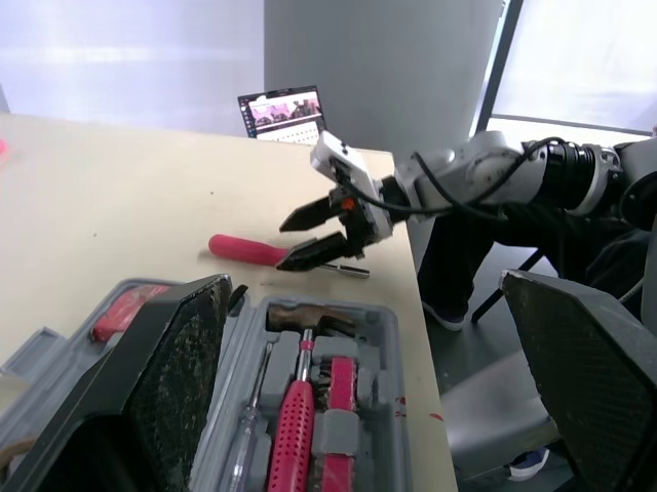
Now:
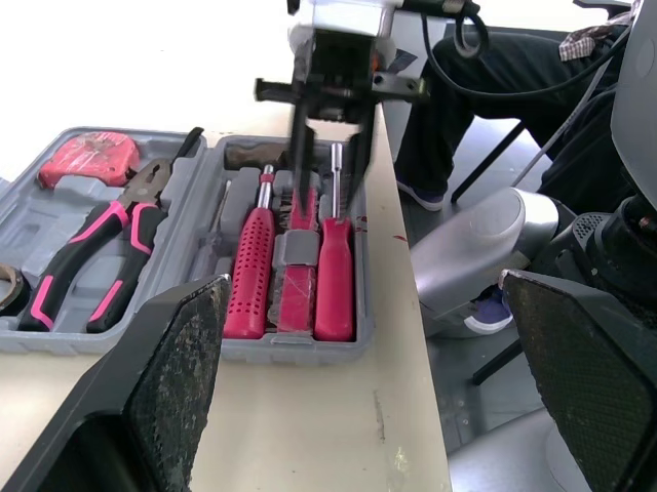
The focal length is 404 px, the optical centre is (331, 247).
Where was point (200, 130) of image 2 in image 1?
[245, 288]
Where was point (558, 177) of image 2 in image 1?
hidden
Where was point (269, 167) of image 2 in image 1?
[308, 332]
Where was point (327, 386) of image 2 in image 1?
out of view
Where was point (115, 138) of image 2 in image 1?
hidden
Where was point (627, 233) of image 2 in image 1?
out of view
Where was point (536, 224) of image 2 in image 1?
hidden
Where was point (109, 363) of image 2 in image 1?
on the gripper
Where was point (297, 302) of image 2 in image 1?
out of view
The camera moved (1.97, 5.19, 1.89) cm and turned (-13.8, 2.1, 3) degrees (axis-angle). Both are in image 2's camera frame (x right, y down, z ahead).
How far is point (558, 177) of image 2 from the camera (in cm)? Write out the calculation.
Same point in image 1: hidden, so can't triangulate
Depth ≈ 77.9 cm
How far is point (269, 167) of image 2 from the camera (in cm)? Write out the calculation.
Same point in image 1: (308, 332)
Lens distortion: small
Corrected for the turn = (308, 332) rotated by (13.8, -2.1, -3) degrees = (296, 235)
Parallax in y = 235 - 167 = 68 px
Pixels from centre = 235 - 247 = -12 px
Depth = (focal length * move down - pixels from centre * move ahead) / parallax = (404 * 5.19 - (-12) * 1.89) / 68 = (2096.76 - (-22.68)) / 68 = 2119.44 / 68 = 31.2 cm
